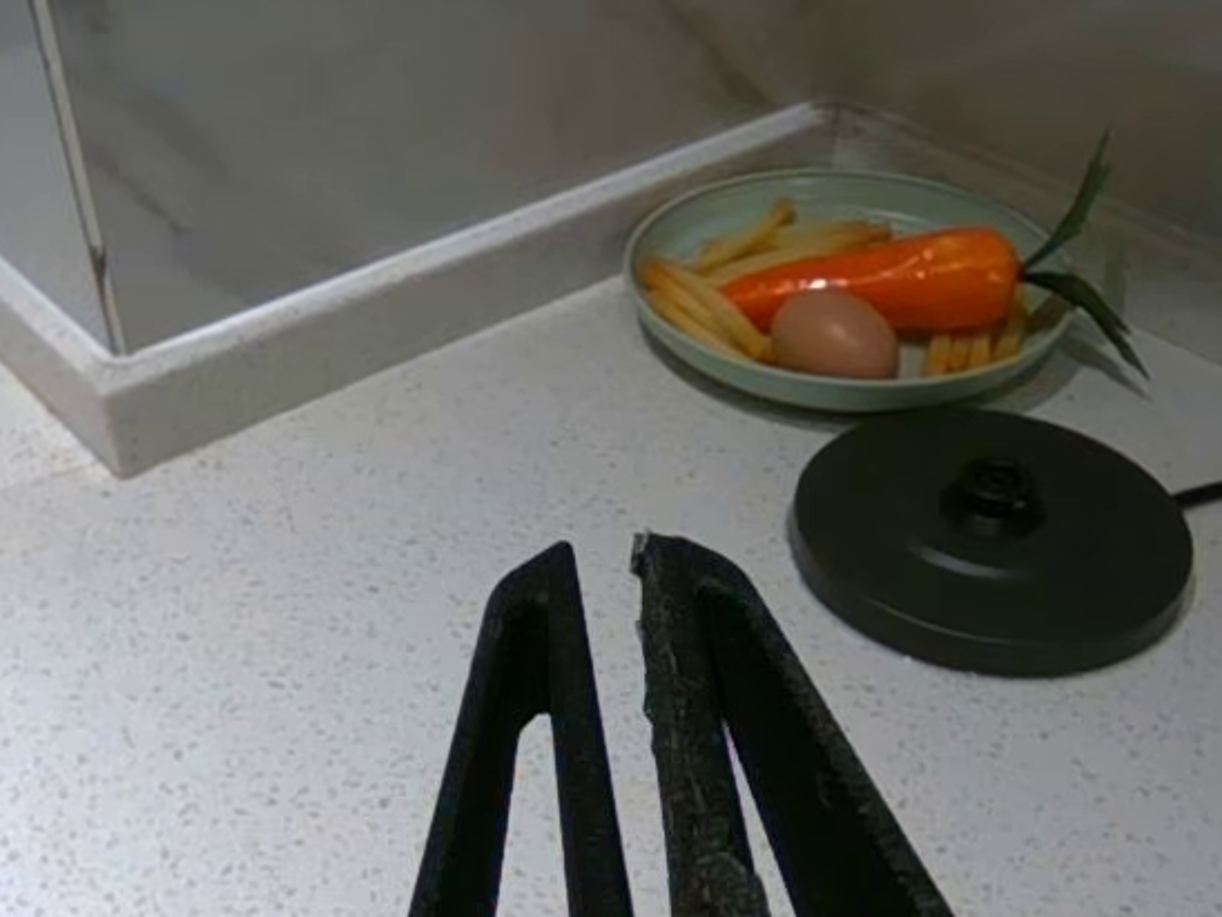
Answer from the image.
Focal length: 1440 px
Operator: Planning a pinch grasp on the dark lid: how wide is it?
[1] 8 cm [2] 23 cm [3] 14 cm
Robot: [3]
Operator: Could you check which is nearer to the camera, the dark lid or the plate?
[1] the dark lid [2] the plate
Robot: [1]
